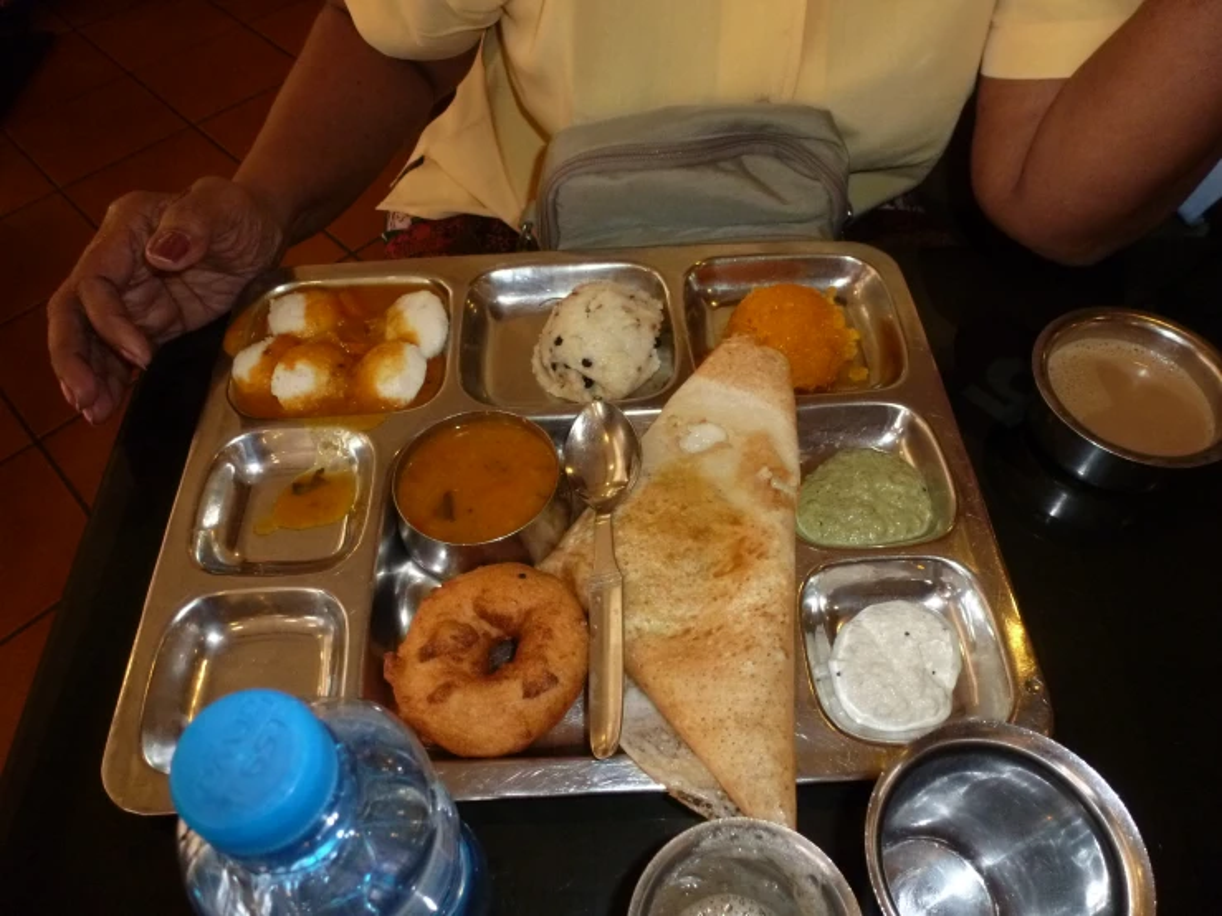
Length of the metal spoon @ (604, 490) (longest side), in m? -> 0.156 m.
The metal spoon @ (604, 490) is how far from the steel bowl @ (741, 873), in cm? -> 17.8 cm.
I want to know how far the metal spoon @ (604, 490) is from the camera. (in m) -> 0.501 m.
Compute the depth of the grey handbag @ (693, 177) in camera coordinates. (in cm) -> 56.1 cm.
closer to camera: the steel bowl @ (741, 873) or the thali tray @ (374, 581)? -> The steel bowl.
